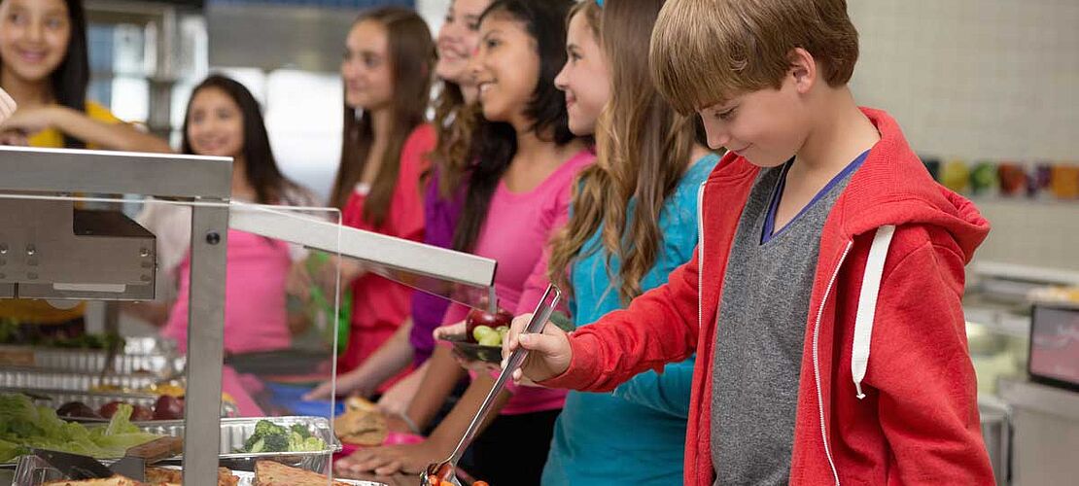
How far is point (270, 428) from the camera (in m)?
1.70
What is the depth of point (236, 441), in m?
1.59
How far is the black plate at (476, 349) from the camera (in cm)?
173.5
